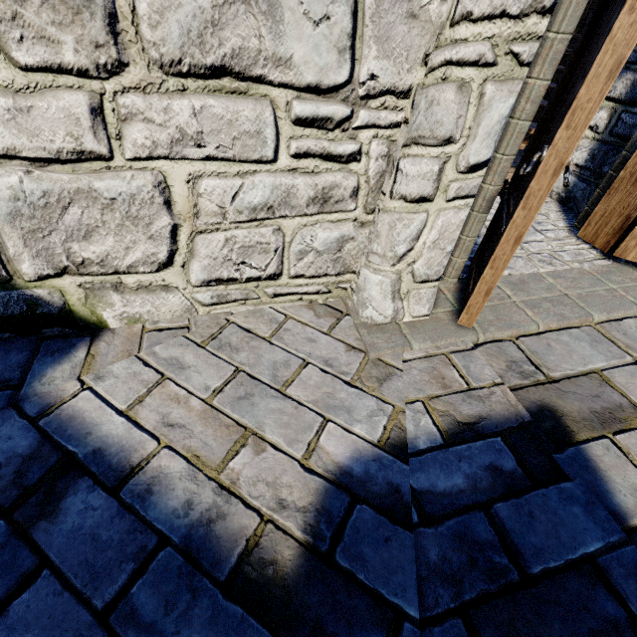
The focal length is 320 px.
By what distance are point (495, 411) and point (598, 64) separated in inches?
63.9

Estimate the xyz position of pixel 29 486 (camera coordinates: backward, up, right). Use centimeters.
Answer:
(-138, -73, -125)

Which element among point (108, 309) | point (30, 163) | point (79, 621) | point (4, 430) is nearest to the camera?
point (79, 621)

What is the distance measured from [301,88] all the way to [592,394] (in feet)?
7.97

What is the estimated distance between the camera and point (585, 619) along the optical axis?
47.3 inches

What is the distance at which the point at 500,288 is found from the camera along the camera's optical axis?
2.66 metres

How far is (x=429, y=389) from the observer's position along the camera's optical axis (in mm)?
1902

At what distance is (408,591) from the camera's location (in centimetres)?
120

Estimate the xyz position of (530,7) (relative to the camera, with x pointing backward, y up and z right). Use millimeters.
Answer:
(-1237, 1208, 826)

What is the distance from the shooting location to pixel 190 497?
1.37m

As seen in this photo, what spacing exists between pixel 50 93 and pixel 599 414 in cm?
316

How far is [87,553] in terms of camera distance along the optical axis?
3.99ft

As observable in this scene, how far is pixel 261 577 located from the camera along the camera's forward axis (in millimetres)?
1215

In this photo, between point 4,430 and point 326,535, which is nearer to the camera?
point 326,535

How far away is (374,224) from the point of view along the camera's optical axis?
78.7 inches

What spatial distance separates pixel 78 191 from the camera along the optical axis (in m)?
1.49

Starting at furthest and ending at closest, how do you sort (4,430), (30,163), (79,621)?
(4,430), (30,163), (79,621)

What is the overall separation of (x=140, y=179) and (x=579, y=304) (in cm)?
321

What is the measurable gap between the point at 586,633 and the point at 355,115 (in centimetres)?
235

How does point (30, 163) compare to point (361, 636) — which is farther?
point (30, 163)

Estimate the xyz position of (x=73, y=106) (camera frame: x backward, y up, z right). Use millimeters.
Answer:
(-1287, 855, -991)

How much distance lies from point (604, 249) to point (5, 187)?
459cm

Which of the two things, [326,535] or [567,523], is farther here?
[567,523]
